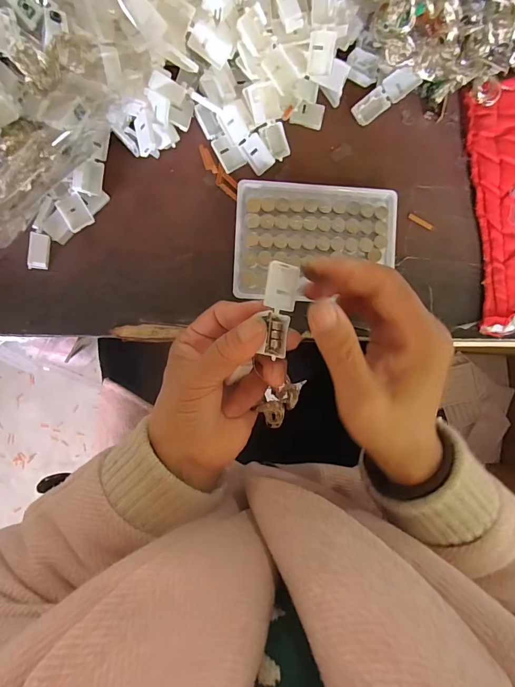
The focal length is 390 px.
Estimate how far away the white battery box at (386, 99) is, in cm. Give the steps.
Edge pixels: (354, 119), (415, 72)
True size ~ 6.3 cm
Size in the image = sqrt((415 - 354)**2 + (119 - 72)**2) = 77 px
Depth = focal length * true size / size in the image = 390 * 6.3 / 77 = 31.9 cm
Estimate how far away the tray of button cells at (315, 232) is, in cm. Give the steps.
Edge pixels: (234, 239), (396, 239)
True size ~ 13.1 cm
Size in the image = 396 - 234 = 162 px
Depth = focal length * true size / size in the image = 390 * 13.1 / 162 = 31.5 cm
